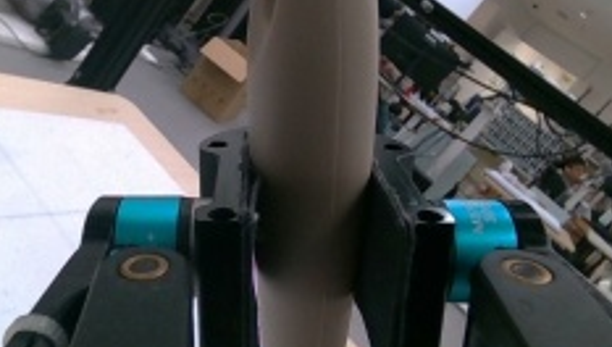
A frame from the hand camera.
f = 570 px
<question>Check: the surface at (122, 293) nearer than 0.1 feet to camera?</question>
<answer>no</answer>
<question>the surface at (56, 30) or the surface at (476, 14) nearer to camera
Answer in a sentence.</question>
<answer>It looks like the surface at (56, 30) is nearer.</answer>
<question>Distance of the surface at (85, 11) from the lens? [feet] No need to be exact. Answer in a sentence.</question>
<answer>I'd say 8 feet.</answer>
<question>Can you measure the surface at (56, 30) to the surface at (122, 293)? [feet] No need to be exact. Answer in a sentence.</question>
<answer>My estimate is 8 feet.</answer>
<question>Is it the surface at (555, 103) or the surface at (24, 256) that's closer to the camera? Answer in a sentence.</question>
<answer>The surface at (24, 256) is in front.</answer>
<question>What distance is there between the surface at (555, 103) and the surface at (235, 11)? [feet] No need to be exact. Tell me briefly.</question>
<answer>Estimated: 10 feet.</answer>
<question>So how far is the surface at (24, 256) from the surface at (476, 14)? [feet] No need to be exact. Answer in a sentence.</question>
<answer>It comes to 16 feet.</answer>
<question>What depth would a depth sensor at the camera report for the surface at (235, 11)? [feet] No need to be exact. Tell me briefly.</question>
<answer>12 feet or so.</answer>
